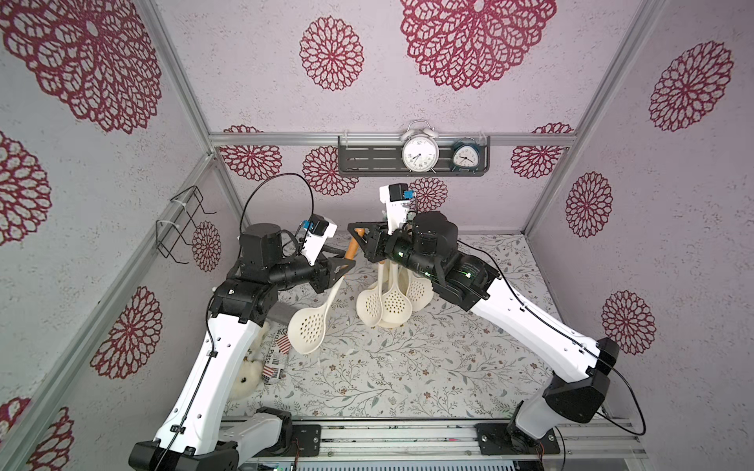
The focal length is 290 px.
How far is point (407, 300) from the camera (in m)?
0.853
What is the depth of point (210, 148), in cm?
95.1
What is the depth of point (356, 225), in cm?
57.8
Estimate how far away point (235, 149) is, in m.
0.986
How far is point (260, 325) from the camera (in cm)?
47.9
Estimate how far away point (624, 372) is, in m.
0.802
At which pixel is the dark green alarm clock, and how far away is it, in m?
(466, 157), 0.915 m
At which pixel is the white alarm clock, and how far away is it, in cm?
(421, 150), 88.7 cm
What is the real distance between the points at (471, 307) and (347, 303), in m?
0.609
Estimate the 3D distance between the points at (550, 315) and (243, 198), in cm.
109.8
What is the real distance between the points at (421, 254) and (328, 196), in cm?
74.5
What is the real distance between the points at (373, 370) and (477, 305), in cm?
51.0
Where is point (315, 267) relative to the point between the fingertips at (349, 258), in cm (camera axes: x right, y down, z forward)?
-5.9, 1.9, -8.6
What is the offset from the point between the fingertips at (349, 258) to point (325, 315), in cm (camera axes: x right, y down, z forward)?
-6.2, 13.7, 4.6
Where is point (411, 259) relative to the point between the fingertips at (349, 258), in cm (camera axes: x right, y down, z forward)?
12.1, 0.4, -13.6
